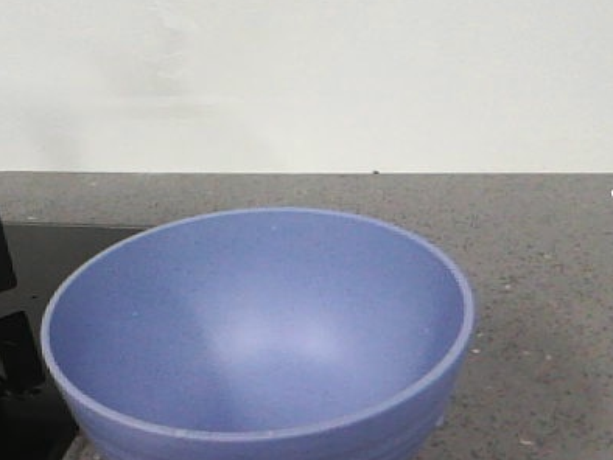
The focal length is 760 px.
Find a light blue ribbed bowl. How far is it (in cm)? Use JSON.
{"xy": [259, 356], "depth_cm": 33.1}
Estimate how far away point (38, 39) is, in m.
0.539
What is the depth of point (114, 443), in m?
0.227
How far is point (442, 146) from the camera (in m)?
0.536
